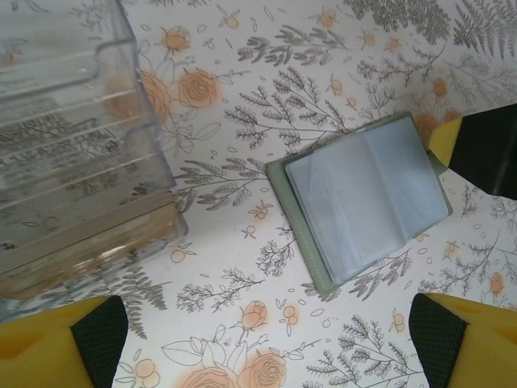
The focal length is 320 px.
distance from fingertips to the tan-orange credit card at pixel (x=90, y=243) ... 9 cm
